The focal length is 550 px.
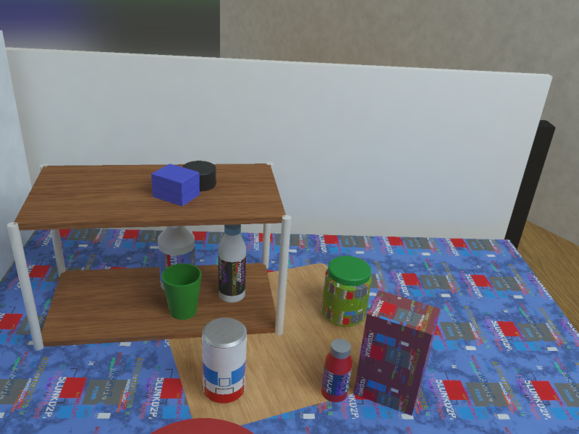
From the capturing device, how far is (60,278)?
1.08 metres

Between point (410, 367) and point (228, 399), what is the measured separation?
0.28m

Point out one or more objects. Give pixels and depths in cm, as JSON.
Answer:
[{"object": "jar", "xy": [346, 291], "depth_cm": 98.0}, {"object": "box", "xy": [395, 351], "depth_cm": 81.2}, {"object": "cup", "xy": [184, 294], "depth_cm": 96.4}, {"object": "bottle", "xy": [337, 371], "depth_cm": 83.7}]

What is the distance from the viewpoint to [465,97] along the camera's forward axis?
1204mm

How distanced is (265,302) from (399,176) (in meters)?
0.46

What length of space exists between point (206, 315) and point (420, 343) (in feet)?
1.34

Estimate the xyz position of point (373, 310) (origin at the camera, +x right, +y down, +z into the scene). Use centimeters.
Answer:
(12.3, 13.7, 81.0)

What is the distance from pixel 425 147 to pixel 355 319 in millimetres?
462

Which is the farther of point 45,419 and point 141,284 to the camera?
point 141,284

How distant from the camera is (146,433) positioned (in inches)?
31.43

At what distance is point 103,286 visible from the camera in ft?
3.51

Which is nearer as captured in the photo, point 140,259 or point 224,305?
point 224,305

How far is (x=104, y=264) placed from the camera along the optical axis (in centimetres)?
115.2

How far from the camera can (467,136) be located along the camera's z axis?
1250mm

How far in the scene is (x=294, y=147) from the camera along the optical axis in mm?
1244

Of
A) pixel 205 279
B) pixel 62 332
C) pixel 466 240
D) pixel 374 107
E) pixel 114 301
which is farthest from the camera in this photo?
pixel 466 240

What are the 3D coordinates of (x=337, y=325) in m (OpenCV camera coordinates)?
(0.089, 0.202, 1.028)

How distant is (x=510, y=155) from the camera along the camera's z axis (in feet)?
4.20
